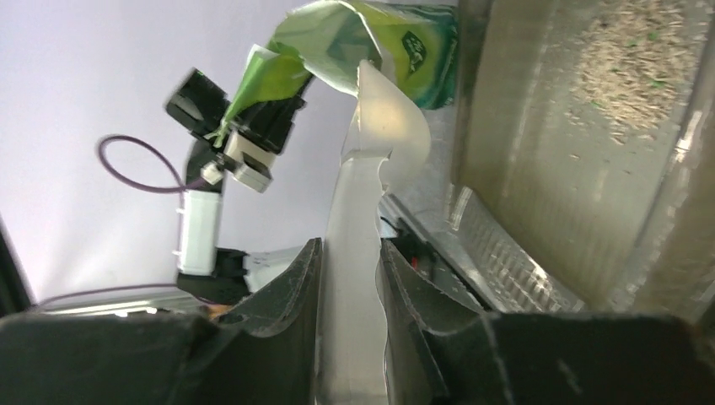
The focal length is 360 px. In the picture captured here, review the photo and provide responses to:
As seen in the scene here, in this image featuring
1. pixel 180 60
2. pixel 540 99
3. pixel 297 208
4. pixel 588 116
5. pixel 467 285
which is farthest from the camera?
pixel 297 208

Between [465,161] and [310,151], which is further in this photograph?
[310,151]

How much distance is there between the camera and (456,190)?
0.395m

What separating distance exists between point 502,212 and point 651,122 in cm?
18.2

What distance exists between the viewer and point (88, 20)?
75.6cm

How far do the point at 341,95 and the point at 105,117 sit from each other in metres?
0.553

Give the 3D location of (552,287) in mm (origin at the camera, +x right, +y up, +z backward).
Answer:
(165, -71, -303)

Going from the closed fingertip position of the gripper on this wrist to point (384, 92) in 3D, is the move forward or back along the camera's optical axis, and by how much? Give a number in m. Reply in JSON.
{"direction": "forward", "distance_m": 0.022}

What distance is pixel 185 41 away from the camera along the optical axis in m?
0.808

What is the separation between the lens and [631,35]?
258mm

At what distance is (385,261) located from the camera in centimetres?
11.7

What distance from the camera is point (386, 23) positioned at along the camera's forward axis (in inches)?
11.76

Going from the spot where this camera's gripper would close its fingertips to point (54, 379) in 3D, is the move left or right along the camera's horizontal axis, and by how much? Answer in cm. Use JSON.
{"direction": "left", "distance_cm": 2.4}

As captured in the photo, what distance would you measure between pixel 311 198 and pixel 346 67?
735mm

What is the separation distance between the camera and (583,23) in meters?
0.301

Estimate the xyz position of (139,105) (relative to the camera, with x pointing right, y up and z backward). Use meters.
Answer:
(-0.502, 0.228, -0.836)

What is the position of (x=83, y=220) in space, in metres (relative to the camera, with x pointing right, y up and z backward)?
(-0.687, -0.044, -0.905)

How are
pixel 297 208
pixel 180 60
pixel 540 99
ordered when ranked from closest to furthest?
1. pixel 540 99
2. pixel 180 60
3. pixel 297 208

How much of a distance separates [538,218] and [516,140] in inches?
3.36

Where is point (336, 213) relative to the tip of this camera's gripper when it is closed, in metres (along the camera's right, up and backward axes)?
(-0.006, 0.013, 0.002)

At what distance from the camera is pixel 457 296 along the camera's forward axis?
0.582 m

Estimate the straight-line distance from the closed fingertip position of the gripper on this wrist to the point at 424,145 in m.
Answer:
0.066

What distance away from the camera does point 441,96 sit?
37.7cm

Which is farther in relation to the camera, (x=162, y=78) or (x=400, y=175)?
(x=162, y=78)

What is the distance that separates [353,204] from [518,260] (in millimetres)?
240

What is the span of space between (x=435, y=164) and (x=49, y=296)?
106.0 centimetres

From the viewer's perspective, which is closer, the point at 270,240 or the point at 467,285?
the point at 467,285
